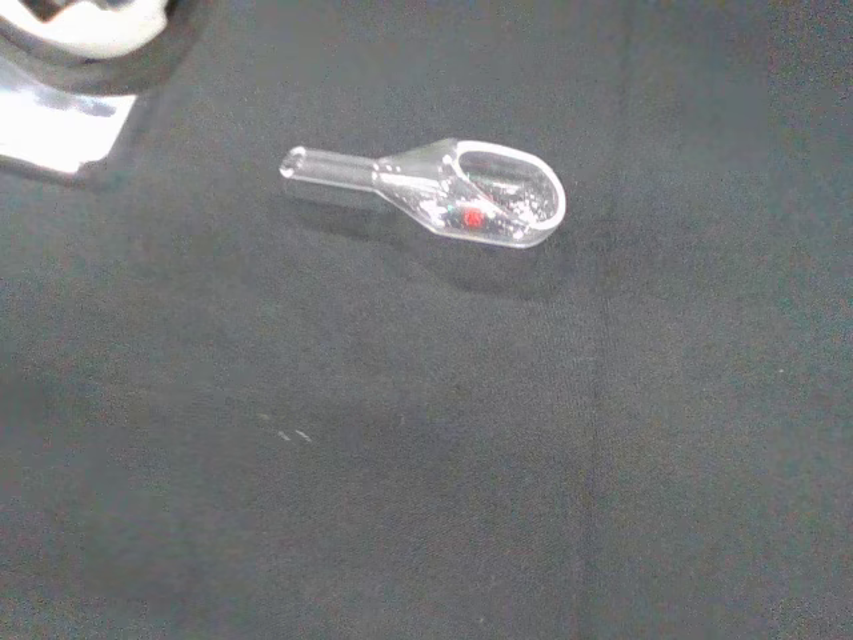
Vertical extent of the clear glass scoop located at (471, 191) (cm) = 2.2
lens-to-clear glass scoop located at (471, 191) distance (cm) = 30.7
